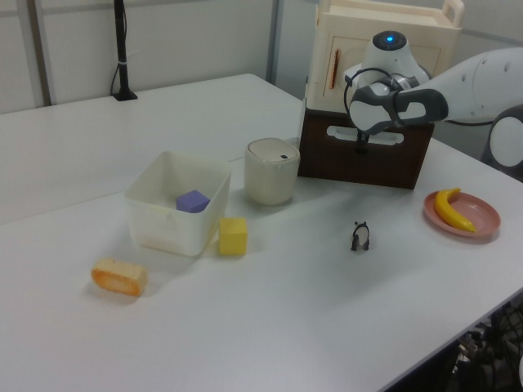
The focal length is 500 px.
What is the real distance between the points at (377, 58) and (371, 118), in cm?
13.5
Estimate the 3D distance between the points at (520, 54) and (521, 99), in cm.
6.7
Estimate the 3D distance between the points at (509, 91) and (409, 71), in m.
0.300
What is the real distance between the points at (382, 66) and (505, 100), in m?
0.334
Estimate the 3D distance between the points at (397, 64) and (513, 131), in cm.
40.2
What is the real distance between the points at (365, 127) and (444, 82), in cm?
21.3
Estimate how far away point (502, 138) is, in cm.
67.3
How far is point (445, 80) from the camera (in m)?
0.835
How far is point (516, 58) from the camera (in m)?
0.728
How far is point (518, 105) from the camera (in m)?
0.735
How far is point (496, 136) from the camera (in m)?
0.686
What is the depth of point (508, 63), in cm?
73.5
